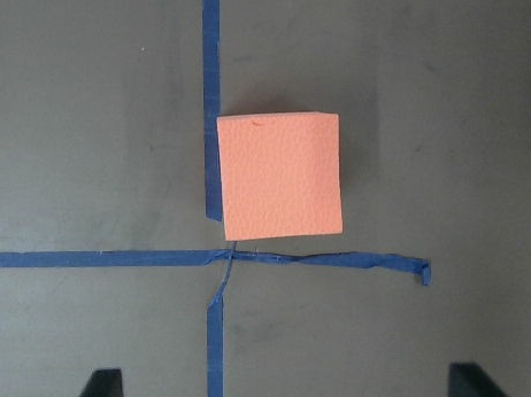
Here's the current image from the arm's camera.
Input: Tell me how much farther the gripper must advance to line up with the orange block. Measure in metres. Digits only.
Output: 0.107
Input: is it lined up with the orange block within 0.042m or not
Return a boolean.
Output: false
